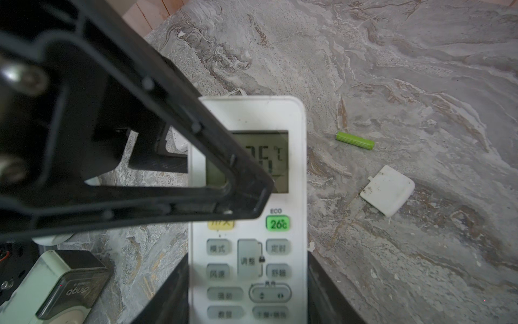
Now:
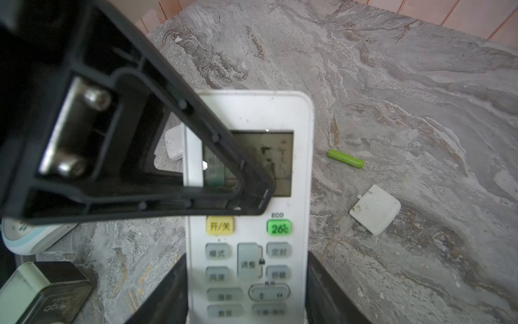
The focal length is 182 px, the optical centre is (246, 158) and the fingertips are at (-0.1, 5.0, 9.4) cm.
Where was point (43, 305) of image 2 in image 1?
[65, 289]
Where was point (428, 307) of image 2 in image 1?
[446, 288]
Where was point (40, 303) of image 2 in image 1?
[62, 287]
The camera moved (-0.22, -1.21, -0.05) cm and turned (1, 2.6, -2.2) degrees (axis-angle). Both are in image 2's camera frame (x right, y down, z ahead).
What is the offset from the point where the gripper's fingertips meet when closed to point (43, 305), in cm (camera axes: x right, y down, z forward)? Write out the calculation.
Same point in image 1: (65, 289)
Lens distortion: small
Without the rotation = (65, 289) rotated by (-1, -2.6, 2.2) degrees = (40, 293)
Disparity in y = 293 - 305 = -12 px
Pixels from centre = 293 - 158 = 135 px
Depth = (focal length × move down - pixels from centre × move ahead) / disparity = (182 × (-1.21) - 135 × (-0.05)) / (-12) = (-220.22 - (-6.75)) / (-12) = -213.47 / (-12) = 17.8 cm
Right of the camera ≈ -19.9 cm
Down from the camera ≈ 13.6 cm
Offset = (right, down, depth) - fingertips = (-19.9, 13.6, 17.8) - (-0.1, 5.0, 9.4) = (-19.8, 8.6, 8.4) cm
Between the fingers? no
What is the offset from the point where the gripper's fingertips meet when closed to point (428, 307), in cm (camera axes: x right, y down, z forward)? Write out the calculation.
Same point in image 1: (446, 288)
Lens distortion: small, but non-square pixels can throw off triangulation
Estimated depth ≈ 16.9 cm
Right of the camera ≈ 17.0 cm
Down from the camera ≈ 13.0 cm
Offset = (right, down, depth) - fingertips = (17.0, 13.0, 16.9) - (-0.1, 5.0, 9.4) = (17.1, 8.0, 7.5) cm
Between the fingers? no
